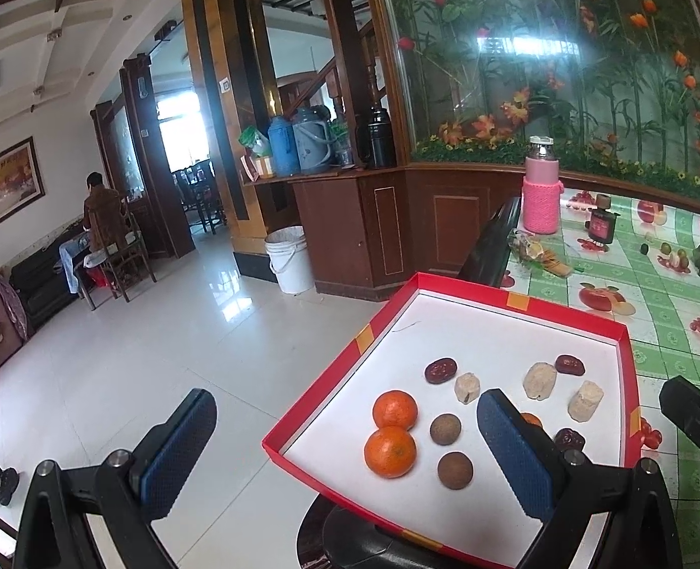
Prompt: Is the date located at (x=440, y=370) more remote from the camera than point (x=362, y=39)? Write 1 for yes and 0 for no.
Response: 0

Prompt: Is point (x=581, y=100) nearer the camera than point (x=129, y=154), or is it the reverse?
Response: point (x=581, y=100)

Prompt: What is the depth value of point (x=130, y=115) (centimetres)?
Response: 243.4 cm

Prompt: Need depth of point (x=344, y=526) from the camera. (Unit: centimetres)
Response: 16.1 cm

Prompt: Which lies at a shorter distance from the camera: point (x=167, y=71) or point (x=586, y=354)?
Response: point (x=586, y=354)

